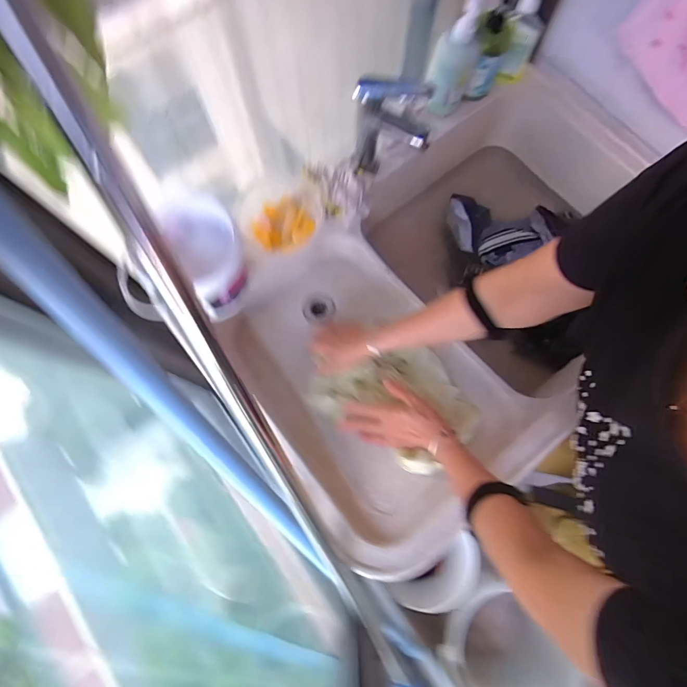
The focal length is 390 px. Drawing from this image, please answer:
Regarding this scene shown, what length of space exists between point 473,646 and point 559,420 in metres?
0.952

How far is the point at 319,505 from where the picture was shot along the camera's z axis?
0.545 m

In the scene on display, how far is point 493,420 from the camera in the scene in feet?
2.055

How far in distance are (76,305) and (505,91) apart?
0.810 meters

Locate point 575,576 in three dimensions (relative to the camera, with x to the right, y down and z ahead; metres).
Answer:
(0.186, 0.187, 0.312)

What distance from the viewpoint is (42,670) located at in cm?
15.9

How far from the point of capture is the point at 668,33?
593mm

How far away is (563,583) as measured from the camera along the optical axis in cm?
31.1

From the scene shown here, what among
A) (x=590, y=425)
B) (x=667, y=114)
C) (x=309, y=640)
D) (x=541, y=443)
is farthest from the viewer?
(x=309, y=640)

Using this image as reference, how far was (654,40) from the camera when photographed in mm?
613

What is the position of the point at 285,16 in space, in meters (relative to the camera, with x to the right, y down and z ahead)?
(-0.098, -0.554, 0.659)

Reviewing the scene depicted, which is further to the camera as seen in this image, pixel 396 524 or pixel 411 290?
pixel 411 290

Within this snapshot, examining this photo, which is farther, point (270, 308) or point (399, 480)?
point (270, 308)

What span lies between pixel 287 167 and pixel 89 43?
1.914ft

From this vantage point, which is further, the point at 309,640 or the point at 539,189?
the point at 309,640

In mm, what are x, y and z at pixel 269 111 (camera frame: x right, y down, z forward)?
(-149, -467, 782)

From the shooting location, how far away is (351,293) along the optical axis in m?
0.781

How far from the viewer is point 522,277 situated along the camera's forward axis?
0.403m

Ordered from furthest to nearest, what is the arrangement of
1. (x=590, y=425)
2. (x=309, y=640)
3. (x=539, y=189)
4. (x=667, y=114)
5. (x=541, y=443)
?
(x=309, y=640)
(x=539, y=189)
(x=667, y=114)
(x=541, y=443)
(x=590, y=425)

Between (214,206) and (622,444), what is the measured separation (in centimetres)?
83.5

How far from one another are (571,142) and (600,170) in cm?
7.7

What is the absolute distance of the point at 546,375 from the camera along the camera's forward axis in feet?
2.464

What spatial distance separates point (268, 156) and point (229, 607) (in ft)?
3.393
